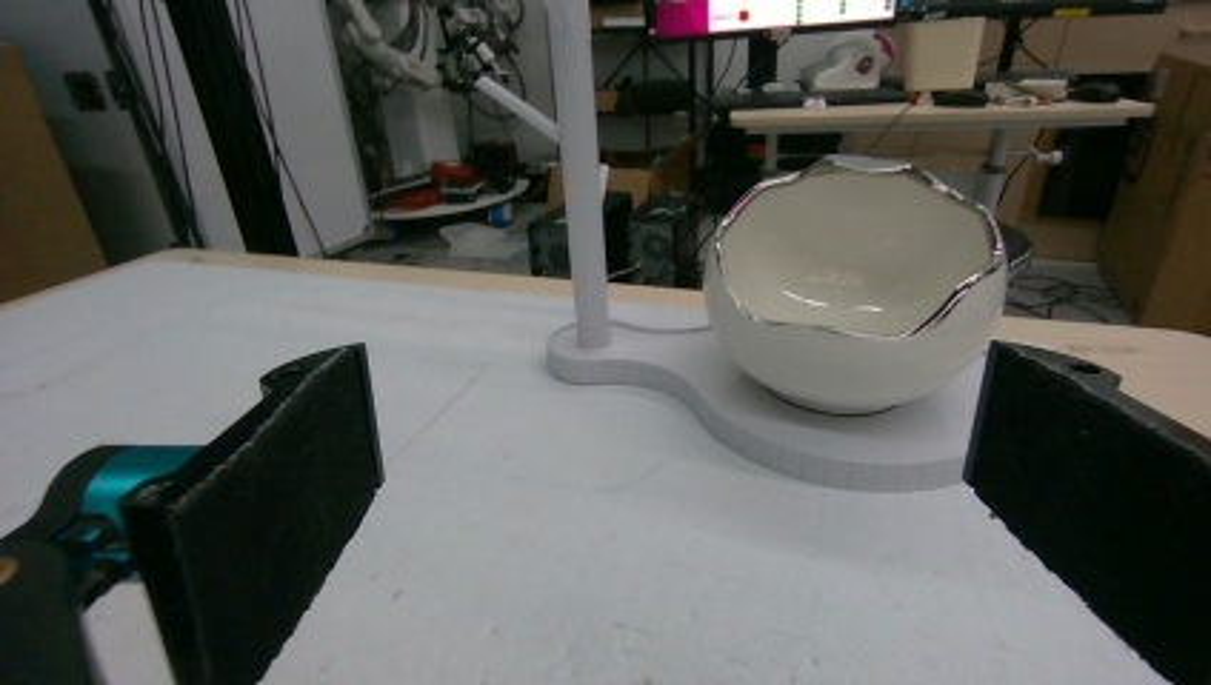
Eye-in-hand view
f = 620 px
**For a two-finger grasp, how wide is the bowl at 855,286 (cm)? Just the number.**
12

**Distance of the stand at 672,378 relative to the bowl at 855,286 (cm)? Just the number.**
11

**Give me the depth of the stand at 672,378. Measure in cm. Just the number.**
34

**Checking: how far is the bowl at 855,286 from my camera right now (cm)? Just the number.**
32

